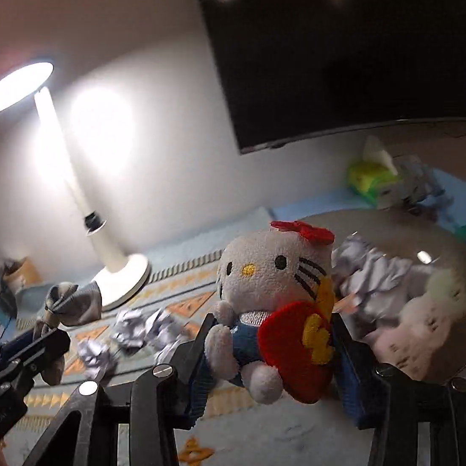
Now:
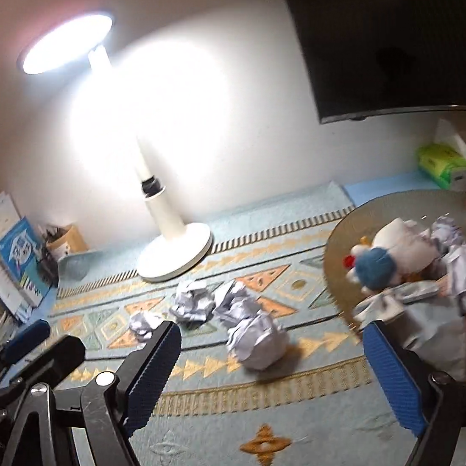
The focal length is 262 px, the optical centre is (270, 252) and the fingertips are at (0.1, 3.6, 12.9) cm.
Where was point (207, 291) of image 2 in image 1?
[142, 318]
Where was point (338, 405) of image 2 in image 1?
[253, 418]
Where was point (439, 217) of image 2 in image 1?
[348, 236]
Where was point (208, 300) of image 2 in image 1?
[143, 328]
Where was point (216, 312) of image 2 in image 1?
[147, 338]
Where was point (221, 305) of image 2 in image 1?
[151, 332]
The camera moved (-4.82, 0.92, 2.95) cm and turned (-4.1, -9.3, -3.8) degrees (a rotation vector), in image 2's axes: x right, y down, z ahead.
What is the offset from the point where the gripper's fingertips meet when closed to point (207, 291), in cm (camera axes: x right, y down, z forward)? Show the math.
Match in image 1: (142, 318)
Lens distortion: too large to triangulate
Estimated depth ≈ 33.2 cm
Right of the camera ≈ -8.2 cm
Down from the camera ≈ 5.0 cm
Offset = (right, down, depth) − fingertips = (-8.2, 5.0, 33.2) − (0.1, 3.6, 12.9) = (-8.3, 1.4, 20.3) cm
Between the fingers? no
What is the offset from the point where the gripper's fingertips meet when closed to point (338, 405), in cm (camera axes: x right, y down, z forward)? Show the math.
Match in image 1: (253, 418)
Lens distortion: too large to triangulate
Estimated depth ≈ 19.0 cm
Right of the camera ≈ 5.7 cm
Down from the camera ≈ 13.0 cm
Offset = (right, down, depth) − fingertips = (5.7, 13.0, 19.0) − (0.1, 3.6, 12.9) = (5.6, 9.4, 6.1) cm
Between the fingers? no
